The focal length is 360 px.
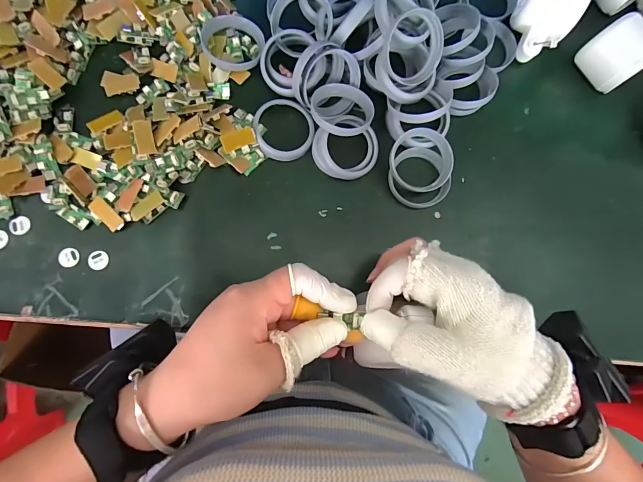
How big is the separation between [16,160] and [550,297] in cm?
51.8

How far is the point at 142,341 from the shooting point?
0.255 metres

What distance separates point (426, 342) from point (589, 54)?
1.198ft

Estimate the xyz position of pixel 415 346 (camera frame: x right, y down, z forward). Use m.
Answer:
(0.056, 0.063, 0.219)

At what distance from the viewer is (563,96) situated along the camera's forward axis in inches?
15.84

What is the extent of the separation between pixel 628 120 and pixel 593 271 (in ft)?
0.570

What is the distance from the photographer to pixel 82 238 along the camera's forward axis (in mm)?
322

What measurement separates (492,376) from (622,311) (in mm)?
238

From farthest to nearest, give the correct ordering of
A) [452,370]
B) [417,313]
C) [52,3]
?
[52,3] → [417,313] → [452,370]

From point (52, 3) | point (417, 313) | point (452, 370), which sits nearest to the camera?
point (452, 370)

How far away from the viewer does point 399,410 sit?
15.72 inches

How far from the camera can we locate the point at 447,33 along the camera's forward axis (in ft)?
1.278

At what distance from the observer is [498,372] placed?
0.718ft

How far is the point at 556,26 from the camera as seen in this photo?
0.374m

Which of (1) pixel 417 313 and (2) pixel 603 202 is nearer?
(1) pixel 417 313

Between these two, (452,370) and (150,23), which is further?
(150,23)

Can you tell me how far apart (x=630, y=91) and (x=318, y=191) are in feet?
1.198

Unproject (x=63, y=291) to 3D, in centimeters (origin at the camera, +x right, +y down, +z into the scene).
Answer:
(-22.5, 4.4, 31.2)

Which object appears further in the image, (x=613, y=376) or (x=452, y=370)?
(x=613, y=376)

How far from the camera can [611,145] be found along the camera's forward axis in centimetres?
39.0

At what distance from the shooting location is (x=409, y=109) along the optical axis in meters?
0.373

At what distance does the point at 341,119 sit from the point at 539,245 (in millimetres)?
232

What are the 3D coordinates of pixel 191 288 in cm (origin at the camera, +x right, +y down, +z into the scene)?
(-11.4, 4.2, 31.5)
